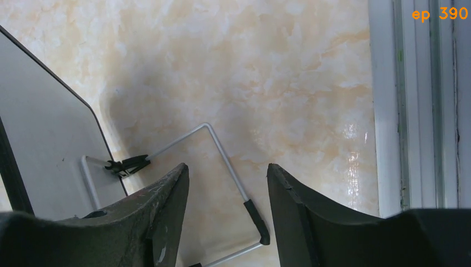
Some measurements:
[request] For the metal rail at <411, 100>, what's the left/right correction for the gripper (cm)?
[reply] right 17.7
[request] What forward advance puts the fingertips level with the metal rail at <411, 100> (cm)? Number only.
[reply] 9.5
